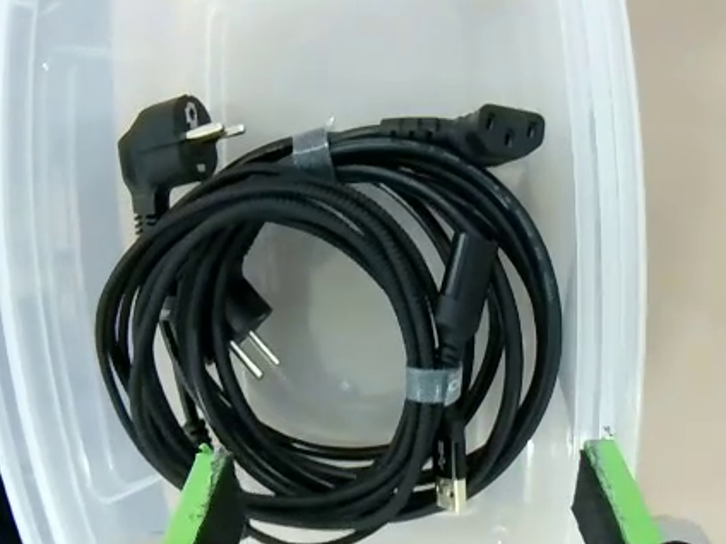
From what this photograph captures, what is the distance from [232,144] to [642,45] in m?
0.18

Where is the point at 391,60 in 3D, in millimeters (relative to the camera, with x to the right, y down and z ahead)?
(11, -88, 247)

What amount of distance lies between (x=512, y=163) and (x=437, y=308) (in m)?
0.08

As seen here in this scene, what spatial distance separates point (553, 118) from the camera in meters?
0.24

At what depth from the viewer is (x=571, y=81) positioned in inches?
9.14

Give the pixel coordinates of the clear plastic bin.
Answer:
(605, 221)

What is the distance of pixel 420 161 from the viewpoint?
211 mm

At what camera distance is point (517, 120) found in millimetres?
187

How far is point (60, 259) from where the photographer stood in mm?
222

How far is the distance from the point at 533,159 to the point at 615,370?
125 millimetres

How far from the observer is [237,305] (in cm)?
24.5

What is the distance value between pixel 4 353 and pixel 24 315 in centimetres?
1.6

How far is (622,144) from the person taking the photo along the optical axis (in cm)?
13.3

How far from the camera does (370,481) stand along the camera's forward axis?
21.1cm

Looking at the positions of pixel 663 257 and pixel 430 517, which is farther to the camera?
pixel 430 517

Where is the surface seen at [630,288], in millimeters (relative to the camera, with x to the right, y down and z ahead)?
(63, 3, 137)

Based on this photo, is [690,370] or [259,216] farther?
[690,370]

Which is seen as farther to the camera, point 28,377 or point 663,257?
point 663,257
